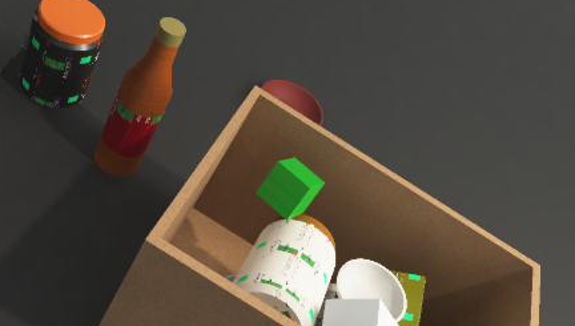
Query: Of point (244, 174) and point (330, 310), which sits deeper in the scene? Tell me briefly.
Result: Point (244, 174) is the more distant one.
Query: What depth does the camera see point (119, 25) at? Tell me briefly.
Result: I'd estimate 1038 mm.
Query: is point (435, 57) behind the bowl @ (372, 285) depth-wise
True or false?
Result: true
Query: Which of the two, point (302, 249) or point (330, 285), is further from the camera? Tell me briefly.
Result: Point (330, 285) is deeper.
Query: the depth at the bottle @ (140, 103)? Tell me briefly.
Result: I'd say 754 mm.
